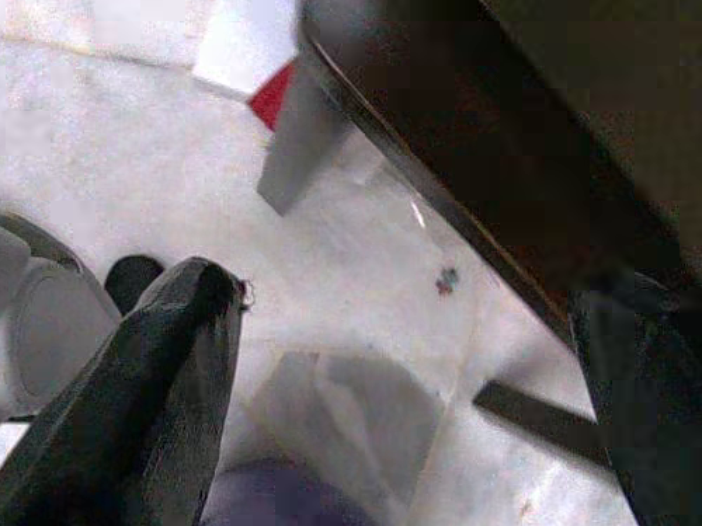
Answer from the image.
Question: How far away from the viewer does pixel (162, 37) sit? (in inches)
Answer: 24.1

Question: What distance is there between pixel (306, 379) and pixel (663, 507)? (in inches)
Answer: 23.1

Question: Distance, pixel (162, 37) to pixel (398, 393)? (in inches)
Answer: 18.6

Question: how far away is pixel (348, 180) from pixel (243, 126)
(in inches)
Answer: 5.1

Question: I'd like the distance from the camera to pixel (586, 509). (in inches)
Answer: 28.3

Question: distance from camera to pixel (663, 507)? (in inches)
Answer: 3.0

